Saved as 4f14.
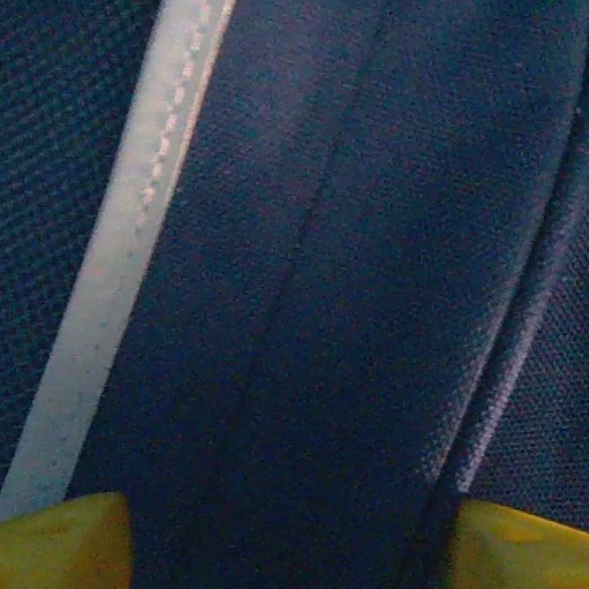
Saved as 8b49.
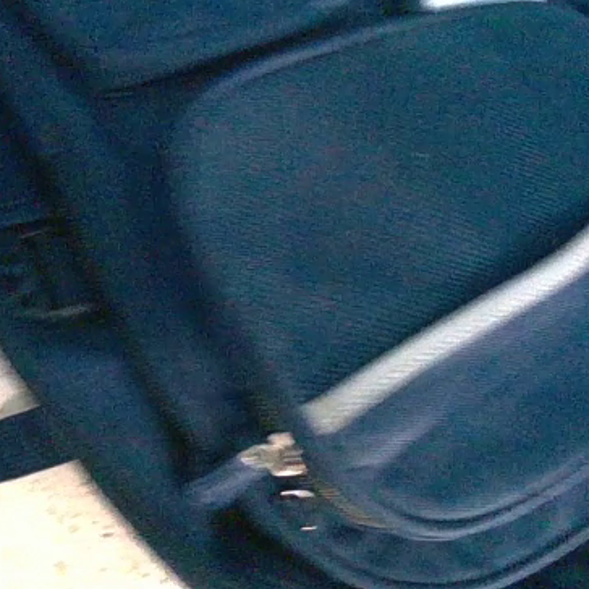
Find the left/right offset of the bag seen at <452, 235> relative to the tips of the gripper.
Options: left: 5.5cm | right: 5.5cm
right: 5.5cm

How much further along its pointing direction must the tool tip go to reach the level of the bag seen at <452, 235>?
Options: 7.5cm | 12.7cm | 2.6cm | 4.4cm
12.7cm

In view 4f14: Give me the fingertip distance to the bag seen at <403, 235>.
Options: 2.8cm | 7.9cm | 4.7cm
4.7cm

